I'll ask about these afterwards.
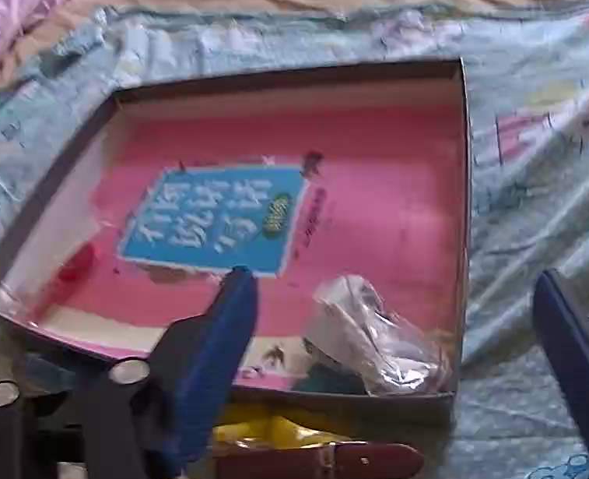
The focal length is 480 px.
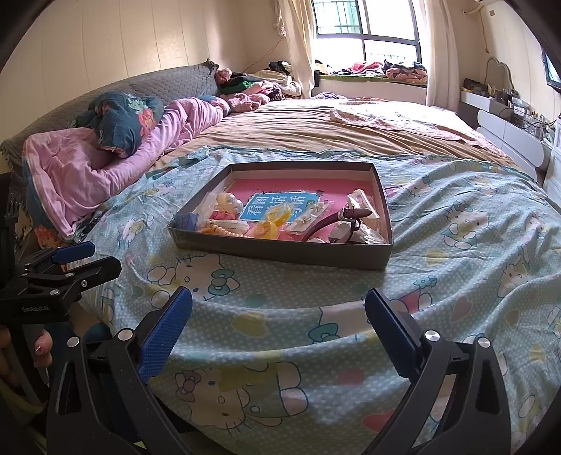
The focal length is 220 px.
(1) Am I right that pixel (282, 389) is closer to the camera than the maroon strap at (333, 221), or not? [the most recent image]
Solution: yes
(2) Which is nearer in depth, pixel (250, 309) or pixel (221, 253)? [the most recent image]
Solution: Between pixel (221, 253) and pixel (250, 309), the nearer to the camera turns out to be pixel (250, 309).
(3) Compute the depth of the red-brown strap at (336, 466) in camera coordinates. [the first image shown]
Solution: The camera is separated from the red-brown strap at (336, 466) by 145 mm.
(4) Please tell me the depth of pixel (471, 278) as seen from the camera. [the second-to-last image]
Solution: The camera sees pixel (471, 278) at a depth of 232 mm.
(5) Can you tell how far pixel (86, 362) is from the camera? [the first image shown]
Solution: The estimated depth of pixel (86, 362) from the camera is 233 mm.
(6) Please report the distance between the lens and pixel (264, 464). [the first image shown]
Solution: The depth of pixel (264, 464) is 164 mm.
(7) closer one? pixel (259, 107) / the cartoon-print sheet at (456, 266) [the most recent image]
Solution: Depth-wise, of pixel (259, 107) and the cartoon-print sheet at (456, 266), the nearer is the cartoon-print sheet at (456, 266).
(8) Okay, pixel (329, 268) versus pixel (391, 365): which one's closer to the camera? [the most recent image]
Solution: Comparing pixel (329, 268) and pixel (391, 365), the smaller distance from the camera belongs to pixel (391, 365).
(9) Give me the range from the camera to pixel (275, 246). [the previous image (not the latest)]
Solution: In camera coordinates, pixel (275, 246) has a depth of 279 mm.
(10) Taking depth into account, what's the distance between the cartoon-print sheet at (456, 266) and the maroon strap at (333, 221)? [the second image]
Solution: The Euclidean distance from the cartoon-print sheet at (456, 266) to the maroon strap at (333, 221) measures 171 mm.
